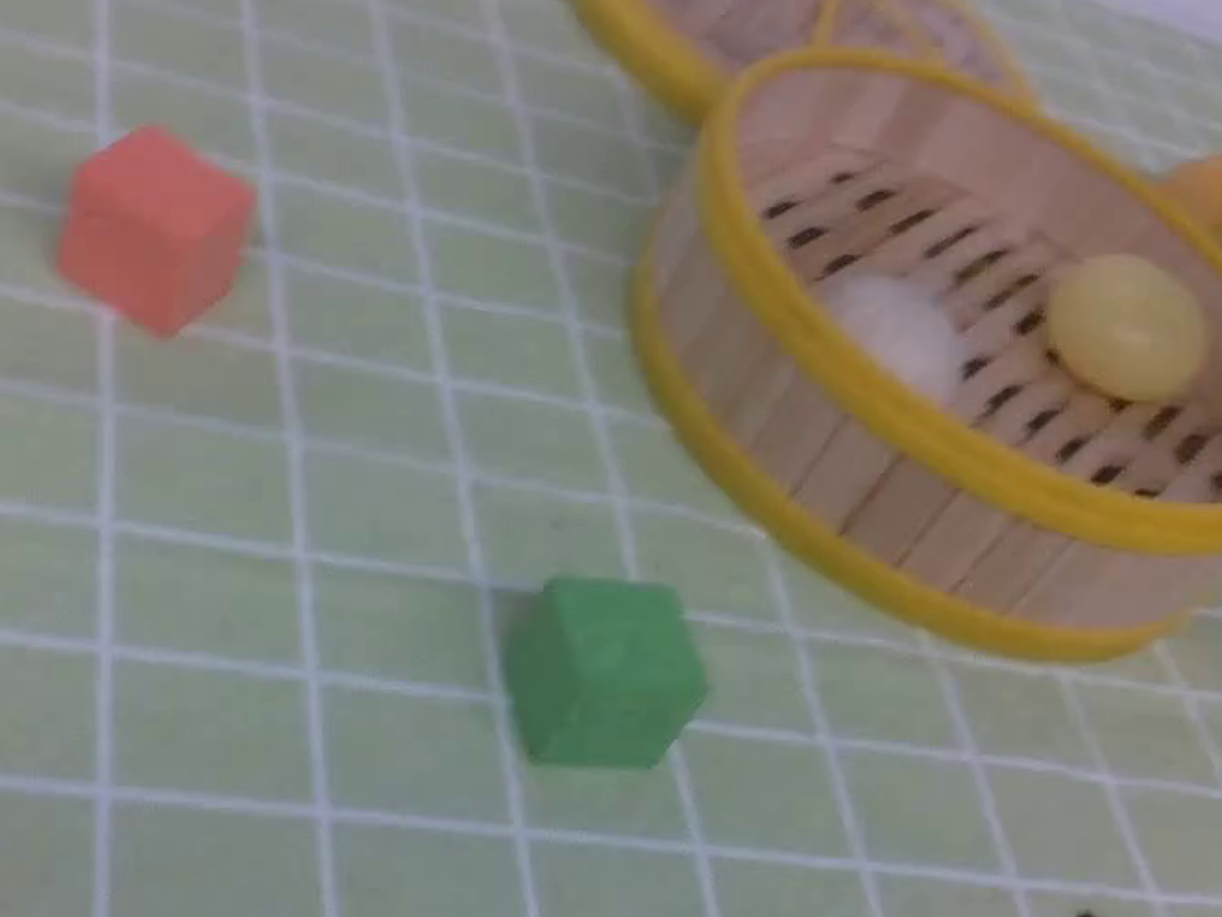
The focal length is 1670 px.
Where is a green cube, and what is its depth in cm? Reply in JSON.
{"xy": [607, 679], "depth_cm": 39.6}
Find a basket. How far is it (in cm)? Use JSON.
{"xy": [1034, 518], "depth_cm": 46.9}
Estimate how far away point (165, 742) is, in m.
0.376
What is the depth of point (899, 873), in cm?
44.6
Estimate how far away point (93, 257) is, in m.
0.446
